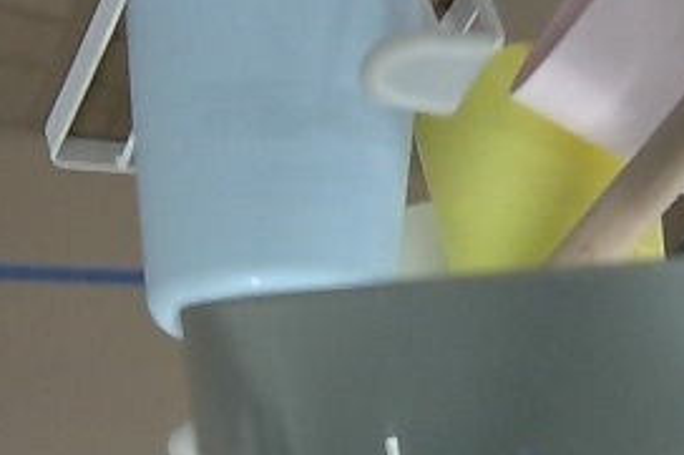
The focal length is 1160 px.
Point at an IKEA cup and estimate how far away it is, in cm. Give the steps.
Position in the image: (272, 169)
Edges: (137, 141), (408, 123)
Apparent size = √((408 - 137)² + (141 - 123)²) = 272 px
Real size ≈ 6.4 cm
Distance from the camera = focal length × real size / apparent size = 1160 × 6.4 / 272 = 27.3 cm
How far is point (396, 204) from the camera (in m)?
0.27
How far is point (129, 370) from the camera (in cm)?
54.9
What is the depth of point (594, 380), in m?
0.11
